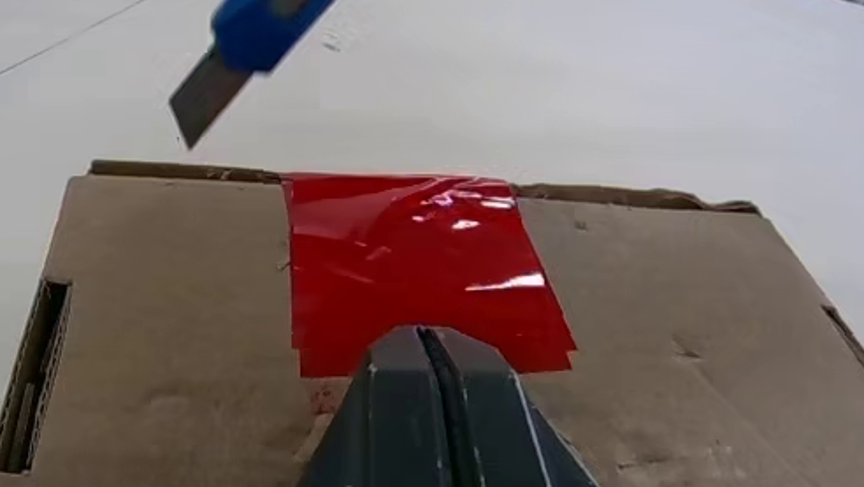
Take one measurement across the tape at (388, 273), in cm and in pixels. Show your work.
Physical size ~ 4.6 cm
Opposite edges: (290, 276), (543, 270)
Size in pixels = sqrt((543 - 290)**2 + (276 - 270)**2) = 253 px
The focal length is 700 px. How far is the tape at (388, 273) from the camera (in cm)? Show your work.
Distance = focal length * physical size / size in pixels = 700 * 4.6 / 253 = 12.7 cm
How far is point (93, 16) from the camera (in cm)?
26.4
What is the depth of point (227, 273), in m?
0.11
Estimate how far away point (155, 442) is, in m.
0.09
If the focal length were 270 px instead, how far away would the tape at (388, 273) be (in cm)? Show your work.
Distance = focal length * physical size / size in pixels = 270 * 4.6 / 253 = 4.9 cm
